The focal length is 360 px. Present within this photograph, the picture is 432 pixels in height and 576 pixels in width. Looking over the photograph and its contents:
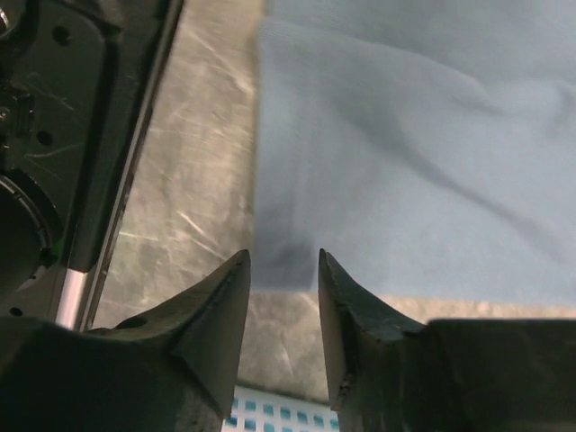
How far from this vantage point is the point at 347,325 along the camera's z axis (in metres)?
0.074

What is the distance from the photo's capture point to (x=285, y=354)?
21.2cm

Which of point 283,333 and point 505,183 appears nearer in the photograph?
point 505,183

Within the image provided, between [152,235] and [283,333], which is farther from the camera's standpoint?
[283,333]

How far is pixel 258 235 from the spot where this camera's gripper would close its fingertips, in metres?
0.028

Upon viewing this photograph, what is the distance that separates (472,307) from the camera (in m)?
0.196

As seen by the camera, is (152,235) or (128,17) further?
(152,235)

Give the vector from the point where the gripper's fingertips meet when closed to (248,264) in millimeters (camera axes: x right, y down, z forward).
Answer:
(-14, 2, -2)

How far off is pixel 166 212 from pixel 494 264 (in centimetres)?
16.7

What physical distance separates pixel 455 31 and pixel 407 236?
0.090 meters

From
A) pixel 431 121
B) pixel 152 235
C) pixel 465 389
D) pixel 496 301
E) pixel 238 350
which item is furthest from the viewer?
pixel 496 301

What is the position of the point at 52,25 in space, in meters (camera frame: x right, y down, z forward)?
(-0.088, -0.068, 0.127)

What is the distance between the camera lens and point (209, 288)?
100mm

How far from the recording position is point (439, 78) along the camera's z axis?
0.139 meters

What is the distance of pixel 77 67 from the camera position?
0.435ft

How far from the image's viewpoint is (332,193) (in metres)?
0.162

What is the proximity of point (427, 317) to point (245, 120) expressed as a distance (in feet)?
0.480

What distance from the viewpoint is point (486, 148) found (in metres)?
0.153

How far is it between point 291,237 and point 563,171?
0.128 m

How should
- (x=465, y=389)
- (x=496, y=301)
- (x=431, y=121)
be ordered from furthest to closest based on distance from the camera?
(x=496, y=301), (x=431, y=121), (x=465, y=389)

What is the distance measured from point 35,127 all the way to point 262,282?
0.399ft

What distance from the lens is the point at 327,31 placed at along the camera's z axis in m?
0.131

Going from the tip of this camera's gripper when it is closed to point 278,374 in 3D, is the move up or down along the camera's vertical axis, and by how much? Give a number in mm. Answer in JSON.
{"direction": "down", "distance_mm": 82}

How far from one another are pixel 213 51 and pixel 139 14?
0.094 ft

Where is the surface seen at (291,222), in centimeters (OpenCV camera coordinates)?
(-0.2, 0.4, 17.0)

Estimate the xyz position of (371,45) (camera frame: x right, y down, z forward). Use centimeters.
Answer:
(2.9, -6.4, 13.3)

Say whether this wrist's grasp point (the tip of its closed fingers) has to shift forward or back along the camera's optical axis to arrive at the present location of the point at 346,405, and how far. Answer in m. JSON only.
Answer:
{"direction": "back", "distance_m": 0.083}
